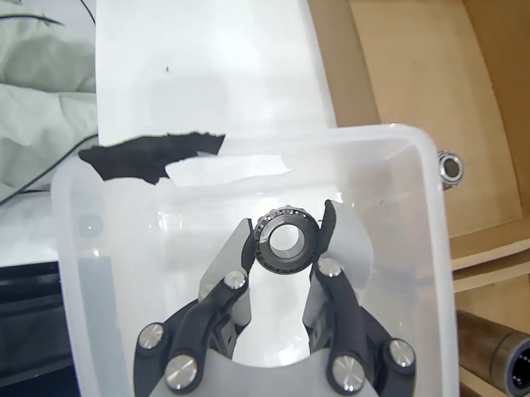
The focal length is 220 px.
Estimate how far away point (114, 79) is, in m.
0.197
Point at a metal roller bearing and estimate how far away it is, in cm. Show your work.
Pixel: (285, 262)
Opposite edges: (280, 273), (290, 206)
Size in pixels = sqrt((290 - 280)**2 + (273 - 206)**2) = 68 px
Actual size ~ 3.9 cm
Depth = focal length * actual size / size in pixels = 220 * 3.9 / 68 = 12.6 cm
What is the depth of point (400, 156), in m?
0.129
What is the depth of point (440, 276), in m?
0.116
